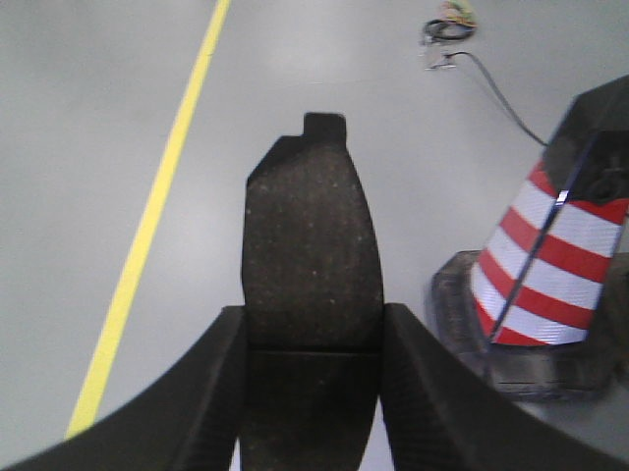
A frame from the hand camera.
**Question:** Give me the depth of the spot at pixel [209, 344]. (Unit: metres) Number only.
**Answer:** 0.10

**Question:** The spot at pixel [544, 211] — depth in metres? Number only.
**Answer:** 0.80

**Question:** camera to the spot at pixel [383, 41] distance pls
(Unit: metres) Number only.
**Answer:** 2.04

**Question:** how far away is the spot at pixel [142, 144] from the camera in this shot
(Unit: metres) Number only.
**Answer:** 1.73

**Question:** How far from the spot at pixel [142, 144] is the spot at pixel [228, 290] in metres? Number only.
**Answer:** 0.74

